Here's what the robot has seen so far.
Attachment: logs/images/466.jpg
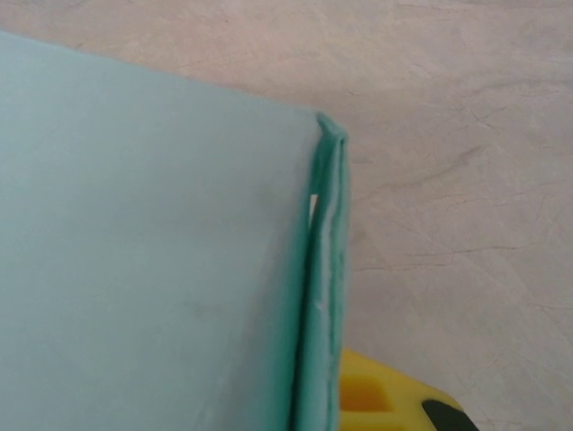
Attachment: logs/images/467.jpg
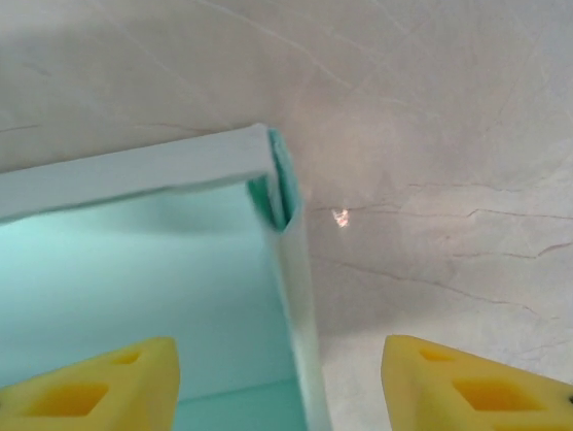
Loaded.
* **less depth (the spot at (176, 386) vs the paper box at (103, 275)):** the spot at (176, 386)
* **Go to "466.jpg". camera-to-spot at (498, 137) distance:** 261 millimetres
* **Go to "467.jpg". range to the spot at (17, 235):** 105 millimetres
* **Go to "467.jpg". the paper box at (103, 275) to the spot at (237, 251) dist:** 40 millimetres
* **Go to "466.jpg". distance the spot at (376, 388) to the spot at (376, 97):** 253 millimetres
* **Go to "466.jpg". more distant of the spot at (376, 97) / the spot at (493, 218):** the spot at (376, 97)
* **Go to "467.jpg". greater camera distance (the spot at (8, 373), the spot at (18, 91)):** the spot at (8, 373)
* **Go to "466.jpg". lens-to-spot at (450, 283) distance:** 219 millimetres
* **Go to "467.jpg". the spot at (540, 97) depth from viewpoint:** 110 millimetres
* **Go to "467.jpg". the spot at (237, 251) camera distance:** 121 millimetres
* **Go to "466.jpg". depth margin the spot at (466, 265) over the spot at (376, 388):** 154 millimetres
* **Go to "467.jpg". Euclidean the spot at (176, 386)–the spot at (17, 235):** 59 millimetres
